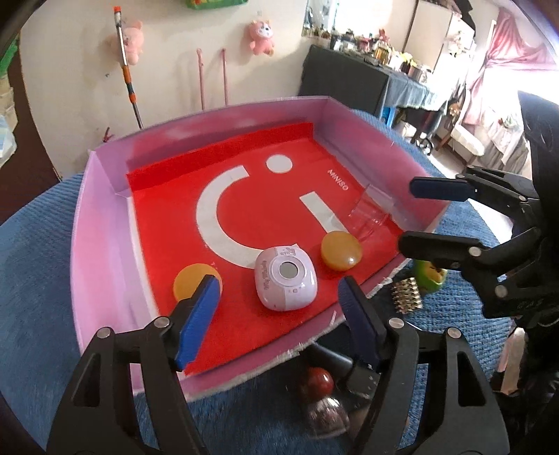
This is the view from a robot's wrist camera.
What depth does the camera see pixel <355, 228> at? In centimetres, please. Number only.

21.6

What depth does the camera see pixel <255, 359> at? In centimetres, please. Number only.

11.9

Find the depth of pixel <346, 125>. In centimetres, please. Number only.

26.5

For this image, determine the depth of pixel <244, 208>. In centimetres, please. Number only.

21.7

